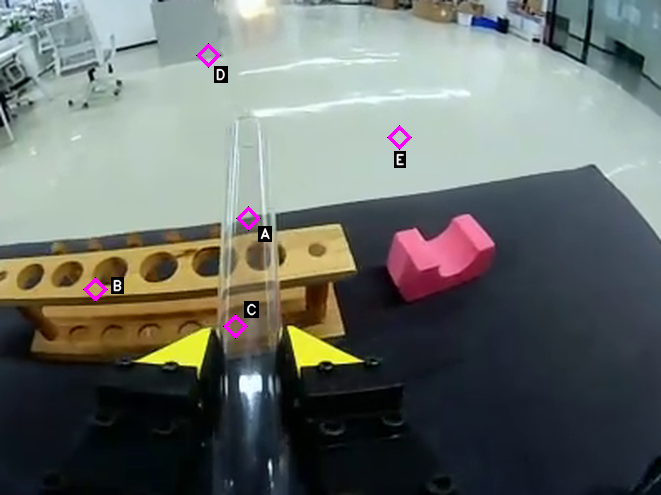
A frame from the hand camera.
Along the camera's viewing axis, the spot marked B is 15.8 centimetres out.
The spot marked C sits 10.9 centimetres from the camera.
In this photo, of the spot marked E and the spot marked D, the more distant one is the spot marked D.
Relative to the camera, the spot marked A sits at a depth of 13.9 centimetres.
